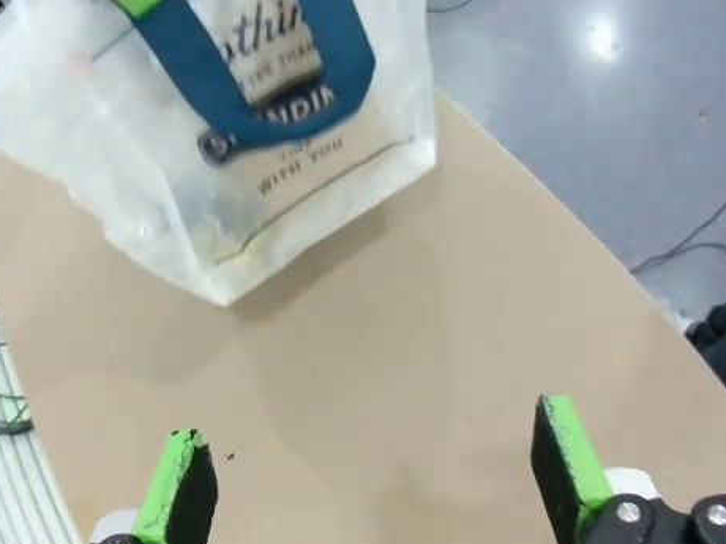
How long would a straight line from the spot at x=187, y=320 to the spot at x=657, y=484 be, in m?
0.502 m

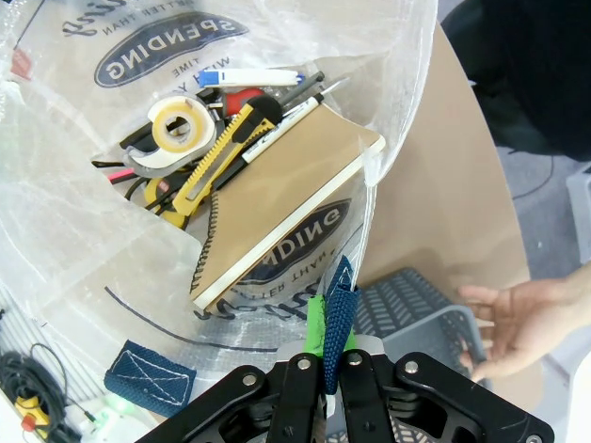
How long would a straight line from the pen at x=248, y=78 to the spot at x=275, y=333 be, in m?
0.156 m

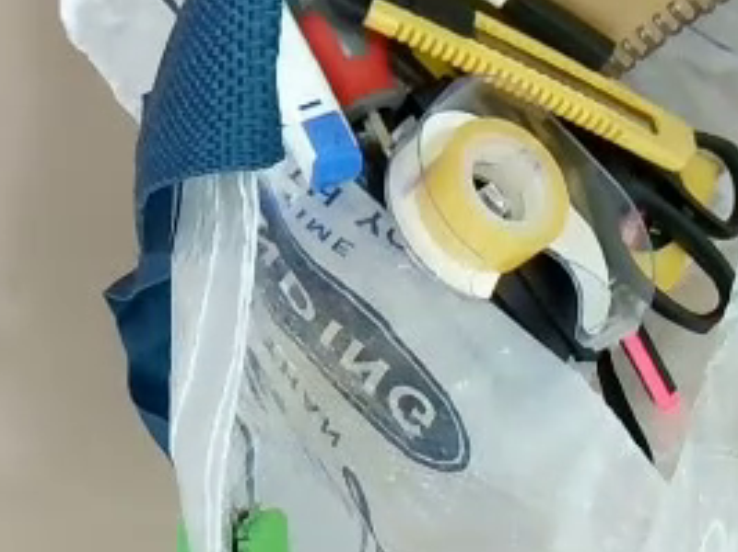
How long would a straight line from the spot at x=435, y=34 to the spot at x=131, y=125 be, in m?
0.176 m

